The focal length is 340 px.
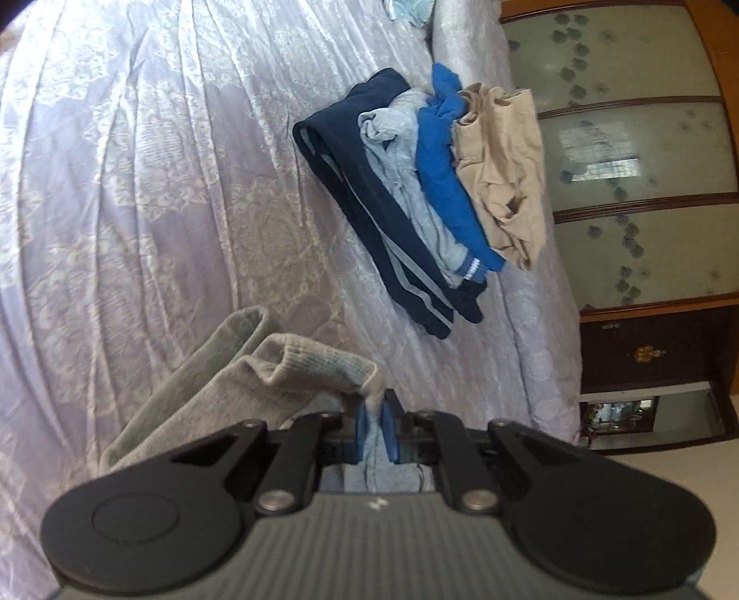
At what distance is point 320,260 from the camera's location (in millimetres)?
295

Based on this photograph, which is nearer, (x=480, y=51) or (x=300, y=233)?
(x=300, y=233)

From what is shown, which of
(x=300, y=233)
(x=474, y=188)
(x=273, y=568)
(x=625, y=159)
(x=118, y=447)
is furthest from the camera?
(x=625, y=159)

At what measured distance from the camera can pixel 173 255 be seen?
0.593ft

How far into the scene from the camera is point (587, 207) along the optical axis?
1.760 m

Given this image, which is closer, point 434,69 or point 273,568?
point 273,568

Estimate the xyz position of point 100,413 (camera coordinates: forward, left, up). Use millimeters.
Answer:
(130, 144, -50)

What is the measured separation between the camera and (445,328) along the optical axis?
16.79 inches

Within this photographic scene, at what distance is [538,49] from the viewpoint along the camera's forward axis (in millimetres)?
1394

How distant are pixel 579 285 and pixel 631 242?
472 mm

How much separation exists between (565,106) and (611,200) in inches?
24.83

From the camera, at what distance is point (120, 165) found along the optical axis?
0.146 m

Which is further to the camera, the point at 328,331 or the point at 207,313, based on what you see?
the point at 328,331

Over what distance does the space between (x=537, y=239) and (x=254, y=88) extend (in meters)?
0.324

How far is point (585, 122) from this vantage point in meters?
1.508

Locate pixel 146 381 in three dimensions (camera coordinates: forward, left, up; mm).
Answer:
(159, 130, -36)

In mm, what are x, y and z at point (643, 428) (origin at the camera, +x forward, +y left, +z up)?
(2510, -2615, -1090)

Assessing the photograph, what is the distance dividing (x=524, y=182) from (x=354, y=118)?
18.2 centimetres

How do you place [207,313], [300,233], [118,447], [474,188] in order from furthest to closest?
[474,188] → [300,233] → [207,313] → [118,447]

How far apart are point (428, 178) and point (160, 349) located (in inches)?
11.28

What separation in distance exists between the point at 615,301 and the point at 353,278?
227.7 cm

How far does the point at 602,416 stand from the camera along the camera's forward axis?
273.6 centimetres

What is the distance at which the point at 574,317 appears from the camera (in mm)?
1392
